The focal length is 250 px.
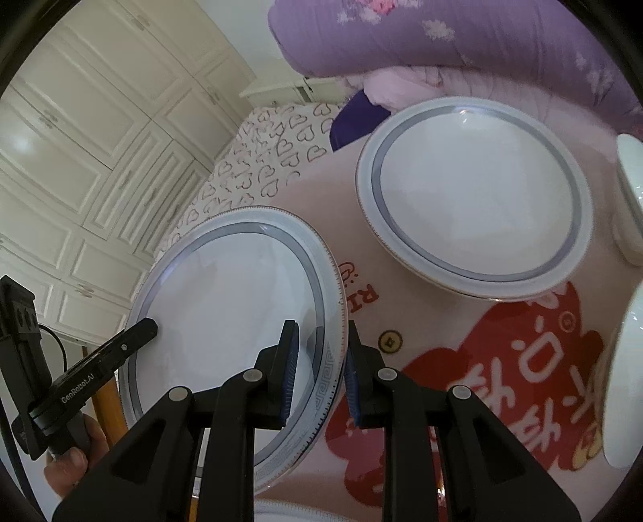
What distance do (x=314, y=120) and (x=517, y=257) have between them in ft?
3.39

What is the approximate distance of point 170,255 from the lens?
0.590ft

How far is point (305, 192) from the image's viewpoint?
24.2 centimetres

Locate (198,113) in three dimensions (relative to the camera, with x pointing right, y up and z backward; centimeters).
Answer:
(-78.2, 100.7, -129.0)

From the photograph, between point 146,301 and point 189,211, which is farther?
point 189,211

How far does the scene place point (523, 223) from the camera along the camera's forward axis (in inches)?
5.45

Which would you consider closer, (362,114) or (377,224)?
(377,224)

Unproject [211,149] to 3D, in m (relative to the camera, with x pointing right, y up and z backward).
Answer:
(-0.731, 0.807, -1.496)

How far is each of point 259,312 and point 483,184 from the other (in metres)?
0.20

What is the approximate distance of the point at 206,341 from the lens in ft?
0.54

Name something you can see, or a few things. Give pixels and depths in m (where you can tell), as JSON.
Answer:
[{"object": "rolled quilt", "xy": [461, 36]}, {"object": "wardrobe", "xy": [80, 140]}, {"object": "large plate", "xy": [237, 304], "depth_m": 0.165}, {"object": "smaller plate", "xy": [474, 192], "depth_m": 0.166}, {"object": "bench", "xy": [461, 341], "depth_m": 0.135}]

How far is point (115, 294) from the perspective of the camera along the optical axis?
51.25 inches

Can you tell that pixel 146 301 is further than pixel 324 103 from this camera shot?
No

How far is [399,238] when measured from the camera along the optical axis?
0.529 feet

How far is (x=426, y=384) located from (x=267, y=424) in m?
0.12

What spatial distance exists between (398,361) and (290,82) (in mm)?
1247

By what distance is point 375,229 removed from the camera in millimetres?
163

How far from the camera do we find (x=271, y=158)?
38.79 inches
